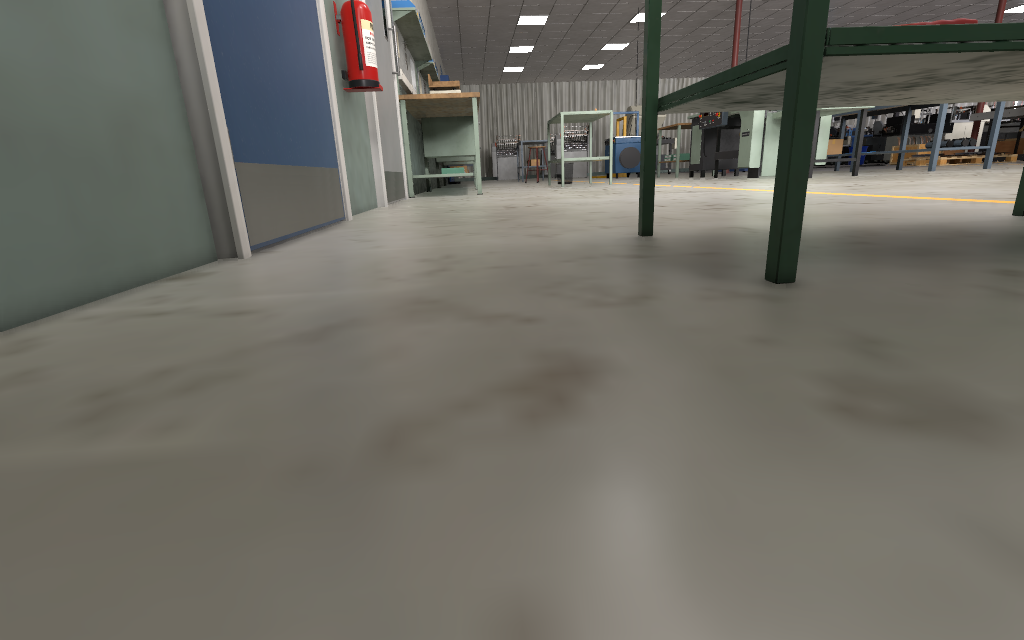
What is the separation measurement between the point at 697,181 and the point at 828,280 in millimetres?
5371

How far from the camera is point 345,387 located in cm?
40.9

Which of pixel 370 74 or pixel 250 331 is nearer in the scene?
pixel 250 331

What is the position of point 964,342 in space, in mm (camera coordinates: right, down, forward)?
(411, 20, 447)

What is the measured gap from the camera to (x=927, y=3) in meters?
10.116

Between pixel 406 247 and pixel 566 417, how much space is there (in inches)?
38.22

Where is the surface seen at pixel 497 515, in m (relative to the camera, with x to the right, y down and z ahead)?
(-0.007, 0.098, 0.247)

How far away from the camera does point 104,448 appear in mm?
328

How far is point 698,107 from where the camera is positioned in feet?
3.563

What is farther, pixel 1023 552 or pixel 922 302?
pixel 922 302

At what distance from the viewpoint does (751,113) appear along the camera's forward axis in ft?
18.373

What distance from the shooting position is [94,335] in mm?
589

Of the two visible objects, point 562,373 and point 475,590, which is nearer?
point 475,590

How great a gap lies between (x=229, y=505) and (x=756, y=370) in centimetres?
38.5

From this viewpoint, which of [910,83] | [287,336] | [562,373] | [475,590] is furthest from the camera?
[910,83]

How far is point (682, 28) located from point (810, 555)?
13.366m

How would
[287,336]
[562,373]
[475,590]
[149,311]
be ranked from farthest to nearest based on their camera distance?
[149,311], [287,336], [562,373], [475,590]

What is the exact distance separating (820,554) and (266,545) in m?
0.251

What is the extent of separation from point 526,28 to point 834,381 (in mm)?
12052

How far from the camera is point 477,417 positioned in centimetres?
34.8

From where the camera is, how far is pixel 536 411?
353mm

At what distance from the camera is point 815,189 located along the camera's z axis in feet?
9.752

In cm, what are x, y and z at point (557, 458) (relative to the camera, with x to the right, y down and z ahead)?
(2.7, 8.3, 29.4)
